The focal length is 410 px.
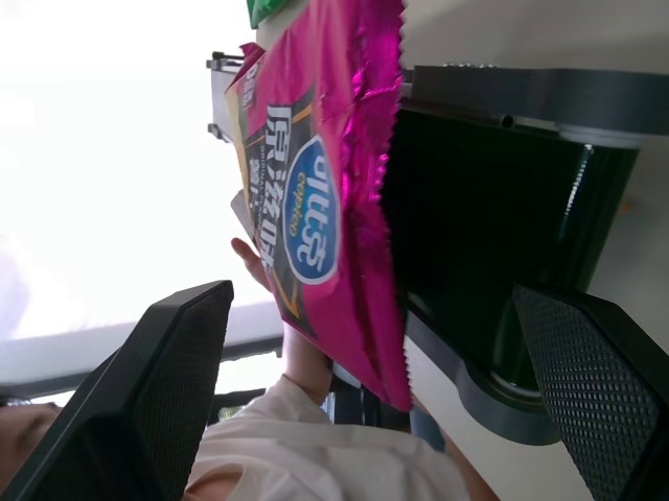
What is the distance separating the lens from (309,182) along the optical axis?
10.9cm

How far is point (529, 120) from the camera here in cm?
10.0

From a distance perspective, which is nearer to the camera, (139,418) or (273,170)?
(139,418)

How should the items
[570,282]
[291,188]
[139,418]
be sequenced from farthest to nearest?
[291,188] → [570,282] → [139,418]

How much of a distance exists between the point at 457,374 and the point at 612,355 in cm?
6.4

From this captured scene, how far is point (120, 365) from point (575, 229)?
0.098m

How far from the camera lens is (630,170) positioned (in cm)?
9.1

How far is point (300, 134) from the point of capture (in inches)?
4.55

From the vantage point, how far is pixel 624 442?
6.3 cm

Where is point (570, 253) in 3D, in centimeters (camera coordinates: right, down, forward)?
(5.7, 0.0, 9.7)

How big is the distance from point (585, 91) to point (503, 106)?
1.9 cm

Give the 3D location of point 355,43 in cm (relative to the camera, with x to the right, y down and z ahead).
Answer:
(0.4, -3.8, 7.3)

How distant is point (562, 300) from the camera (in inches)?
3.12

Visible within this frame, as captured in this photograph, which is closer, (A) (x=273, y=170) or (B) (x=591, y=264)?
(B) (x=591, y=264)

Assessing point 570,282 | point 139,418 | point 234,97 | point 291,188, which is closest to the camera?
point 139,418

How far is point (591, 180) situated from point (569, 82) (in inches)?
0.85

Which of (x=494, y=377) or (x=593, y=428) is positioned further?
(x=494, y=377)

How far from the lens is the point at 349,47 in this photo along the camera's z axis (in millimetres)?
74

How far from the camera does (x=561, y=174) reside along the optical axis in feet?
0.304

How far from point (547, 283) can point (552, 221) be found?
1.6 cm

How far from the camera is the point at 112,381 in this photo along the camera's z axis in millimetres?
61

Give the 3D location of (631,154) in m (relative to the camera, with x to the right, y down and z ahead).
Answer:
(0.066, -0.022, 0.089)
